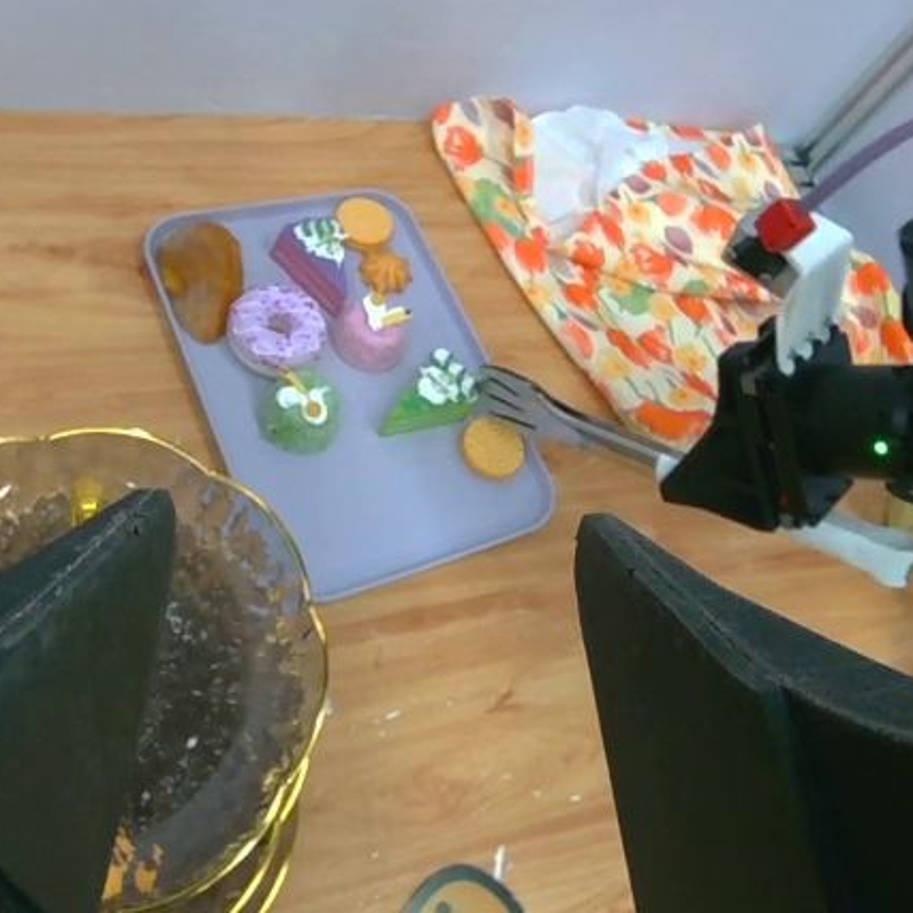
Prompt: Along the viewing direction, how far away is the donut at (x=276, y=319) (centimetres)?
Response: 64.2 centimetres.

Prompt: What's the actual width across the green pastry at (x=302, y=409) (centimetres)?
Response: 5.2 centimetres.

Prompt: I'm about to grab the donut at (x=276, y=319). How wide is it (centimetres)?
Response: 6.5 centimetres.

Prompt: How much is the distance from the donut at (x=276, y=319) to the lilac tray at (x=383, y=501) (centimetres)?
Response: 14.6 centimetres.

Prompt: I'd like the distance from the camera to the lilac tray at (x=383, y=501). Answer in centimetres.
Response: 62.4 centimetres.

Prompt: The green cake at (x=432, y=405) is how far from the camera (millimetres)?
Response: 639 millimetres.

